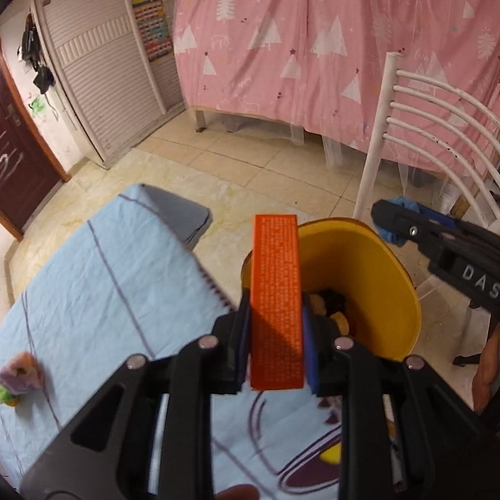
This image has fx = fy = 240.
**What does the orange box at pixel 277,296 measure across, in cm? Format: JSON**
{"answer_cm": 2.4}

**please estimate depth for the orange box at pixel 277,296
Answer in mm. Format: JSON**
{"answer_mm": 107}

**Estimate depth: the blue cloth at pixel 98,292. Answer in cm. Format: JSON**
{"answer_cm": 18.2}

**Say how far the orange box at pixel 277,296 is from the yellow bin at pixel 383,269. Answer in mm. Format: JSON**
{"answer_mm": 267}

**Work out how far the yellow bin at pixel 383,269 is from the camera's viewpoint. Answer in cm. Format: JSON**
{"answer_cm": 32.1}

